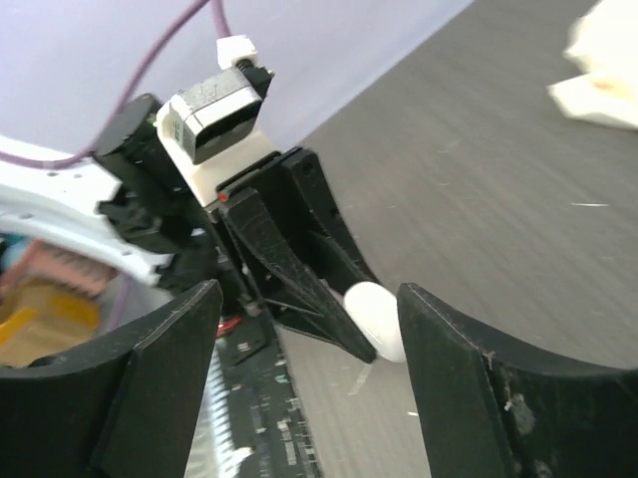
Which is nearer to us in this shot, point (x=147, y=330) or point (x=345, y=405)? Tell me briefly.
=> Between point (x=147, y=330) and point (x=345, y=405), the one more in the foreground is point (x=147, y=330).
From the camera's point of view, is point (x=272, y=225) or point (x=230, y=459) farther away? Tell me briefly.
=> Measured from the camera, the farther of point (x=230, y=459) and point (x=272, y=225) is point (x=230, y=459).
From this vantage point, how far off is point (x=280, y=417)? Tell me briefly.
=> Point (x=280, y=417) has a depth from the camera of 18.0 inches.
